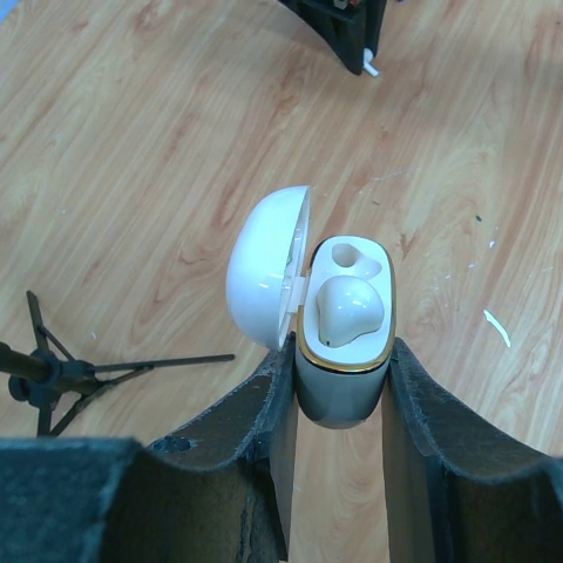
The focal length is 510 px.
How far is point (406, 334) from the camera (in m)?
0.399
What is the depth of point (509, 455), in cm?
7.2
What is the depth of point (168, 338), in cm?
41.0
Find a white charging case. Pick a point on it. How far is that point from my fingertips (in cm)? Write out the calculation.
Where the fingertips would meet: pixel (343, 345), depth ≈ 14.9 cm
White charging case: pixel (271, 292), depth ≈ 10.1 cm
Forward = object depth - fingertip depth = 10.1 - 14.9 = -4.8 cm
Right of the fingertips ≈ -1.4 cm
Down from the fingertips ≈ -1.6 cm
Straight-line distance = sqrt(forward^2 + right^2 + down^2) = sqrt((-4.8)^2 + (-1.4)^2 + (-1.6)^2) = 5.2 cm
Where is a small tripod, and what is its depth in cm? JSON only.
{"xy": [47, 375], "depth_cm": 32.6}
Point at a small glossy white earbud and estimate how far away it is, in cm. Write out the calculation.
Location: (351, 307)
Opposite edges: (319, 313), (383, 308)
Span in pixels = sqrt((383 - 319)^2 + (313 - 308)^2) = 64 px
Real span ≈ 1.4 cm
Depth = focal length * real span / span in pixels = 510 * 1.4 / 64 = 11.2 cm
